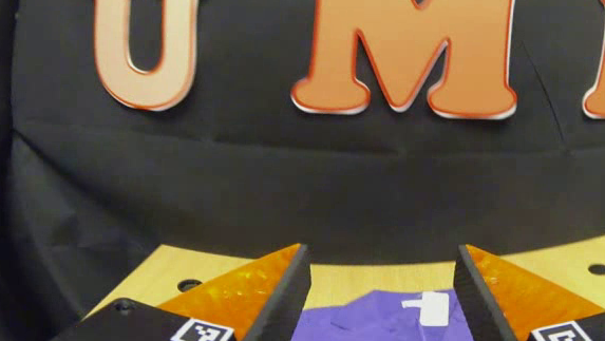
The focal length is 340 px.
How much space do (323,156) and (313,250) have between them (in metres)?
0.25

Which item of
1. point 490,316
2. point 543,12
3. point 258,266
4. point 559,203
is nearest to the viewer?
point 490,316

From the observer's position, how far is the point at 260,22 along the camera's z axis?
0.49m

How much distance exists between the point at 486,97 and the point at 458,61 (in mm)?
83

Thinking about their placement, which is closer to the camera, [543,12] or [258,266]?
[258,266]

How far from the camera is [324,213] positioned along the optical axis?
0.64 meters

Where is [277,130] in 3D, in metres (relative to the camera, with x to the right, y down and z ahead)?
(-0.044, -0.076, 0.576)

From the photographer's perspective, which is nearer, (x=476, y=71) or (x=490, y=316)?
(x=490, y=316)

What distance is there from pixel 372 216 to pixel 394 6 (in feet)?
1.40

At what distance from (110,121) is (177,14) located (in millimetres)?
312

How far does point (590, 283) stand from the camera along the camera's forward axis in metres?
0.48

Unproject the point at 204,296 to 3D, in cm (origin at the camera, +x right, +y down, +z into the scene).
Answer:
(-3.4, 4.8, 10.4)

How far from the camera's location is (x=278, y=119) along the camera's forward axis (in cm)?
56.6

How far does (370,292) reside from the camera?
605mm

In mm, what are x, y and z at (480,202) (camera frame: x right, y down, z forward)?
(332, 81, 579)

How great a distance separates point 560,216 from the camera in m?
0.57

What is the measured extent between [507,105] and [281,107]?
1.242ft

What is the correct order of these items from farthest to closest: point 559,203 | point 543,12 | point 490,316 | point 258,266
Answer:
point 559,203
point 543,12
point 258,266
point 490,316

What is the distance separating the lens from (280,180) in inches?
24.51

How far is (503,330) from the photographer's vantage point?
68 millimetres

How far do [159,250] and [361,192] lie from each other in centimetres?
51.5

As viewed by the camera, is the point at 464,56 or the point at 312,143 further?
the point at 312,143

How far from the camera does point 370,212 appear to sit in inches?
24.64
